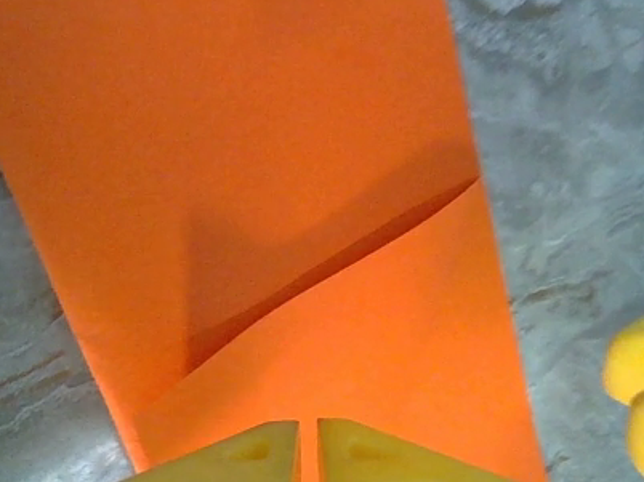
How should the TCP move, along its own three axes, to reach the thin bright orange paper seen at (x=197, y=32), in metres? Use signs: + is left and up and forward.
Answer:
+0.019, +0.054, +0.043
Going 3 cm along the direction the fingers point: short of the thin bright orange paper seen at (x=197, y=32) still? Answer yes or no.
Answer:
yes
